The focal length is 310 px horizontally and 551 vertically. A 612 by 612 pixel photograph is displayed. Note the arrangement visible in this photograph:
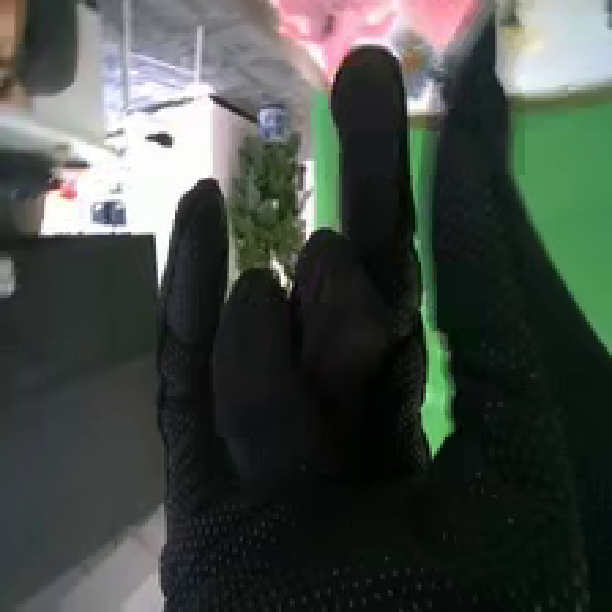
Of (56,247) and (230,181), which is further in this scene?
(230,181)

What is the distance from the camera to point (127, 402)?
0.631m

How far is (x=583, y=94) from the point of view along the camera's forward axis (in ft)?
1.124

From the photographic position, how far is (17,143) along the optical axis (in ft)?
1.497

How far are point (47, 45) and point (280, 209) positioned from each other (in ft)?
7.311

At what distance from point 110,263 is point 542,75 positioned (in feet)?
2.274

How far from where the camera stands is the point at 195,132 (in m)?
2.726

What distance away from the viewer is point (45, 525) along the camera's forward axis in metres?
0.524

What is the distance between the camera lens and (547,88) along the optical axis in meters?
0.324

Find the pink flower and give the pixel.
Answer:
[329, 20]

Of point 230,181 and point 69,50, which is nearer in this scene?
point 69,50

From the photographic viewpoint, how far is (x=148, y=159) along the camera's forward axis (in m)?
2.707

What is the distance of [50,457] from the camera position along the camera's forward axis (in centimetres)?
52.8

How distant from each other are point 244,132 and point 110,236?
2.605 meters

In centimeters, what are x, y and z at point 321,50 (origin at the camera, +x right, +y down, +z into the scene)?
(0.9, -10.7, 23.2)

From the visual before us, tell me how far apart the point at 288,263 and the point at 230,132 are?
0.893 meters

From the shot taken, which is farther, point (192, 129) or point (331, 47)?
point (192, 129)

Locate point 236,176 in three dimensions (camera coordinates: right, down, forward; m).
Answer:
(-0.713, -0.705, 3.024)
